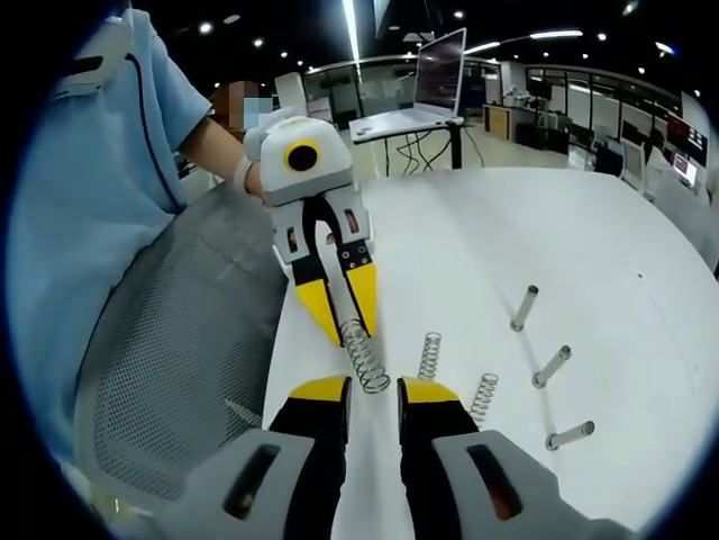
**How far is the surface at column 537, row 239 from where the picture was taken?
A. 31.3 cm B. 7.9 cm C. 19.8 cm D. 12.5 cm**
A.

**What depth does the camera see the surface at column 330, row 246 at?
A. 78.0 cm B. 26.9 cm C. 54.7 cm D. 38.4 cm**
D.

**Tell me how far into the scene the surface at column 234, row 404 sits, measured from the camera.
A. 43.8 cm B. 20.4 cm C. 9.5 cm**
B.

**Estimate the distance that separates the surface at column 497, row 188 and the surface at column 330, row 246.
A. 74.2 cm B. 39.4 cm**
B.

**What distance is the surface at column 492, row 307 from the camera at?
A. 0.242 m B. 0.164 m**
A.

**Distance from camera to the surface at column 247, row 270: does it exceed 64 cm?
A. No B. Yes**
A.

